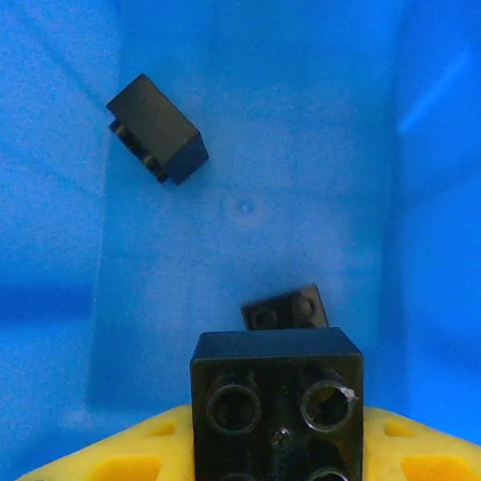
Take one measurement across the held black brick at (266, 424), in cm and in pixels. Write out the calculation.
Real span ~ 3.0 cm
Edge pixels: (193, 428), (361, 420)
Span in the image = sqrt((361 - 193)**2 + (428 - 420)**2) = 168 px
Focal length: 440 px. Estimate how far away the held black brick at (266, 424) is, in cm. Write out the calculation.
Depth = focal length * real span / span in the image = 440 * 3.0 / 168 = 7.9 cm
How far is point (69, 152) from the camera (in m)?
0.172
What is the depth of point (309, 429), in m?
0.077
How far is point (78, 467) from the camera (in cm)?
6.7
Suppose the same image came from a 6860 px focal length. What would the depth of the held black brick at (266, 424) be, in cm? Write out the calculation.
Depth = focal length * real span / span in the image = 6860 * 3.0 / 168 = 122.5 cm
